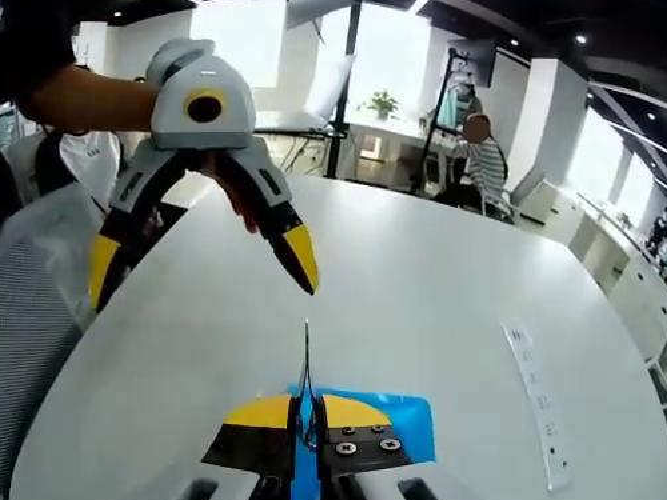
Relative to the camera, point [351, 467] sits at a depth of 58 mm.
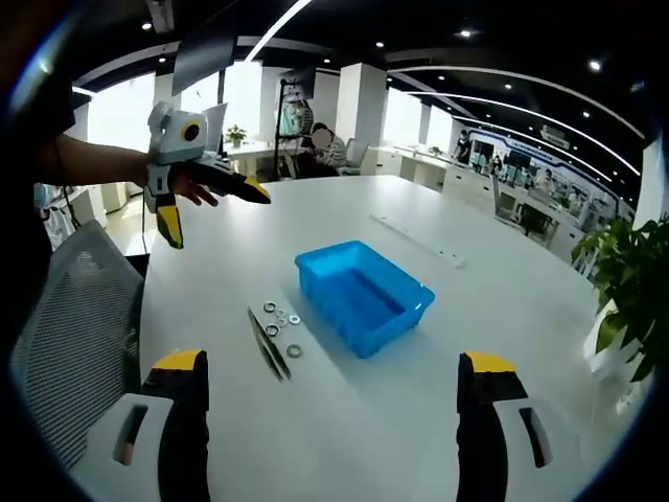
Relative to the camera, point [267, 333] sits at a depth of 255 mm.
